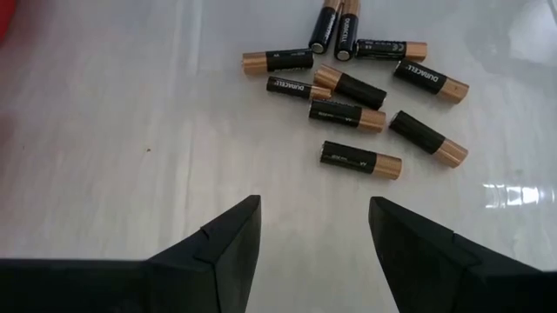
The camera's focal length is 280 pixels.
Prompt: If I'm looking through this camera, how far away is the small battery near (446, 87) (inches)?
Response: ~7.4 in

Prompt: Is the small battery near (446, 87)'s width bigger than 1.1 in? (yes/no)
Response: no

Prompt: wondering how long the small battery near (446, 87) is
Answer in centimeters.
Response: ~4.8 cm

